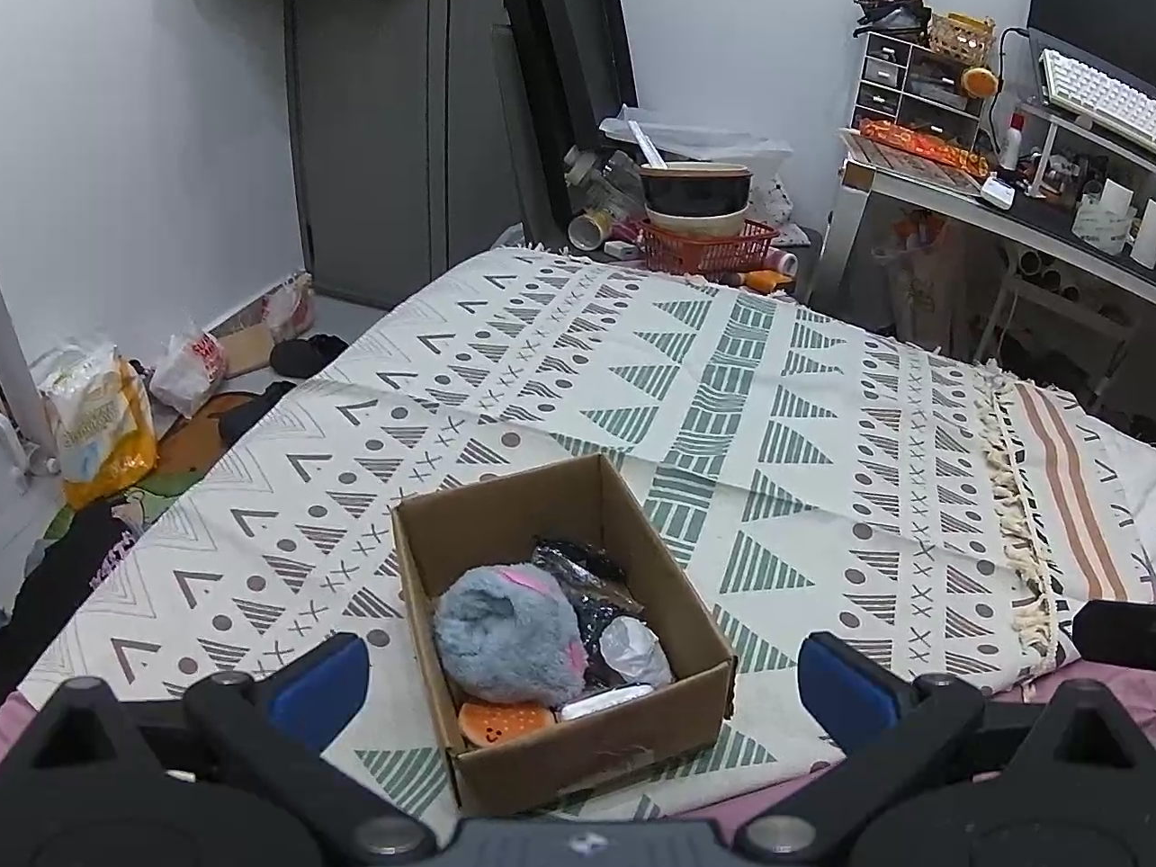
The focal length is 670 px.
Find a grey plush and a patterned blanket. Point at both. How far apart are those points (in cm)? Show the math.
Grey plush: pixel (510, 644), depth: about 36.9 cm
Patterned blanket: pixel (825, 474), depth: about 59.7 cm
Gap across the image: about 28.2 cm
Depth gap = 59.7 - 36.9 = 22.8 cm
Total distance = sqrt(gap across the image^2 + depth gap^2) = sqrt(28.2^2 + 22.8^2) = 36.3 cm
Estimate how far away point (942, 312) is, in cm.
104.1
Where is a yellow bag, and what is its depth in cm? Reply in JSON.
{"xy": [95, 401], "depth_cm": 103.2}
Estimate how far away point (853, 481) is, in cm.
59.7
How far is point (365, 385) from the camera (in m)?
0.68
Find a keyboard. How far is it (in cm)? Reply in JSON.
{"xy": [1079, 88], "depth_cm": 67.9}
